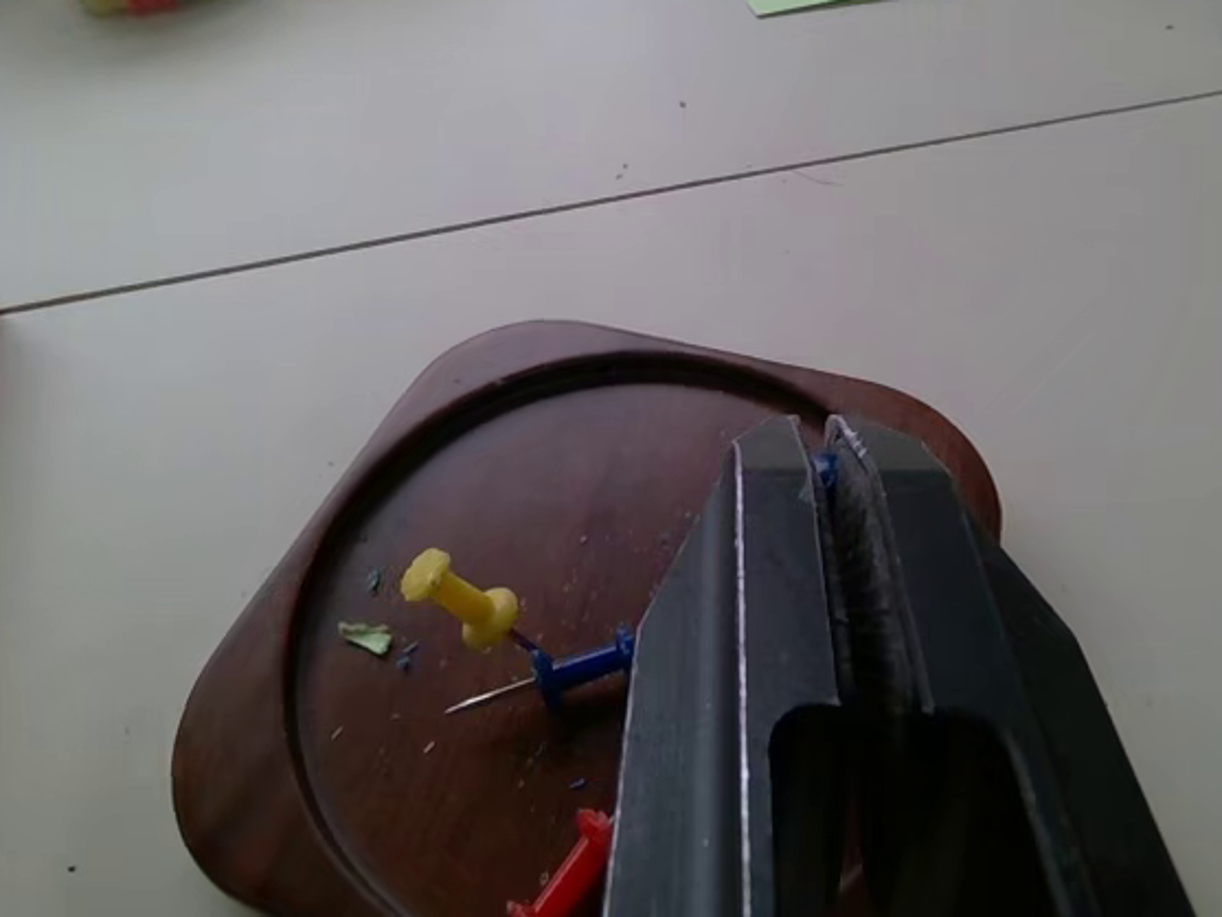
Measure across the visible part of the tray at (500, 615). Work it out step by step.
True size ≈ 11.1 cm
Opposite edges: (195, 856), (812, 370)
Apparent size = √((812 - 195)² + (856 - 370)²) = 785 px
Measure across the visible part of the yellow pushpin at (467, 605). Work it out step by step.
True size ≈ 1.7 cm
Opposite edges: (408, 571), (512, 632)
Apparent size = √((512 - 408)² + (632 - 571)²) = 121 px
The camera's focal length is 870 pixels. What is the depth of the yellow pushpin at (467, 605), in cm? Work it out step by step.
Distance = focal length × true size / apparent size = 870 × 1.7 / 121 = 12.2 cm
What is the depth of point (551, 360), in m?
0.15
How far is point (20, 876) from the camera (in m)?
0.11
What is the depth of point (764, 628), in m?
0.06
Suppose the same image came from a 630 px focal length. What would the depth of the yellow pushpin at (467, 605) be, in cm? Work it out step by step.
Distance = focal length × true size / apparent size = 630 × 1.7 / 121 = 8.9 cm
